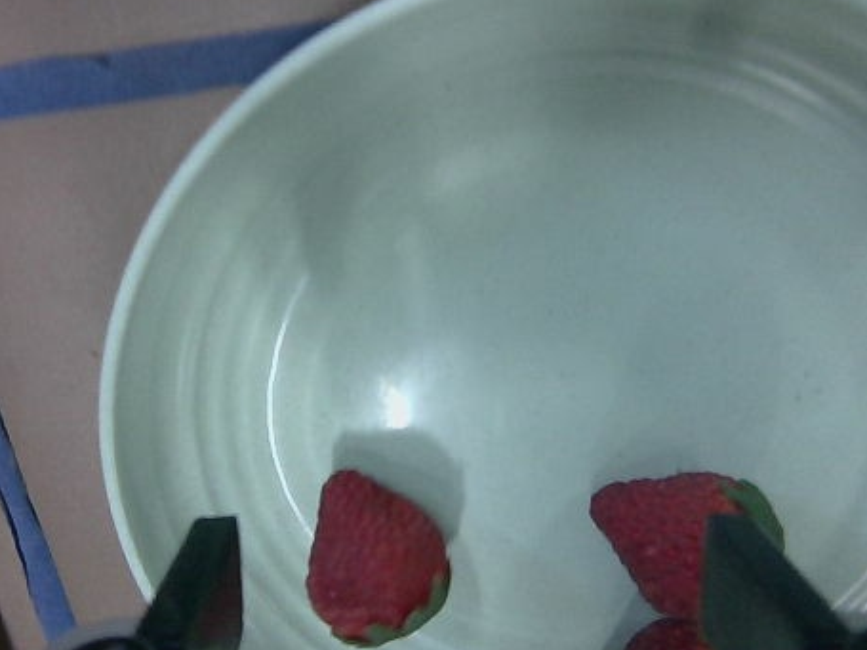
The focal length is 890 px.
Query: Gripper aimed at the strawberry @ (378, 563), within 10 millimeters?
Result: No.
